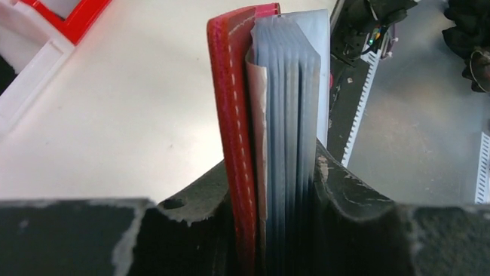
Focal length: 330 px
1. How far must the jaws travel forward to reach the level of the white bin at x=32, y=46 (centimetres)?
About 21.3cm
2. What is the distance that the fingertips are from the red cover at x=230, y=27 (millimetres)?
About 85mm
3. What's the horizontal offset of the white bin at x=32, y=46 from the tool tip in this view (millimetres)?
296mm left
